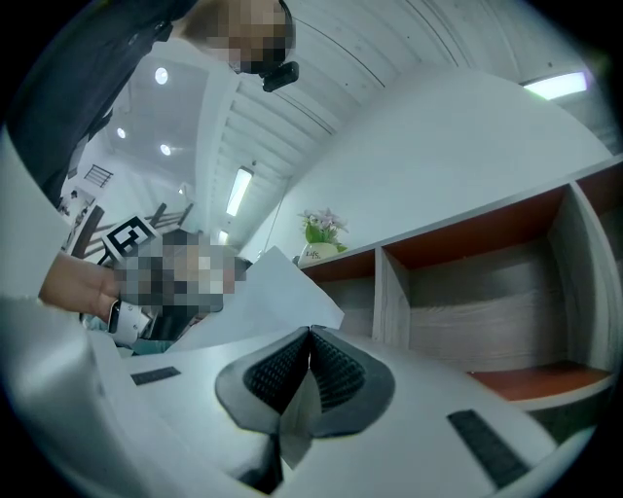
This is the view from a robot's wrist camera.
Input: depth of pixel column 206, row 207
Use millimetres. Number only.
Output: 2685
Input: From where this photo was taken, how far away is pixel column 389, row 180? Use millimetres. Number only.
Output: 453
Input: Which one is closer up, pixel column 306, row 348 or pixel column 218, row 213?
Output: pixel column 306, row 348
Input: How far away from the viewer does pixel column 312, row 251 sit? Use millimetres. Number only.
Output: 428
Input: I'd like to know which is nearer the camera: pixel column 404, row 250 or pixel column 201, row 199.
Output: pixel column 404, row 250
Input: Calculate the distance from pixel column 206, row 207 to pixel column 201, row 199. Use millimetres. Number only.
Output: 230
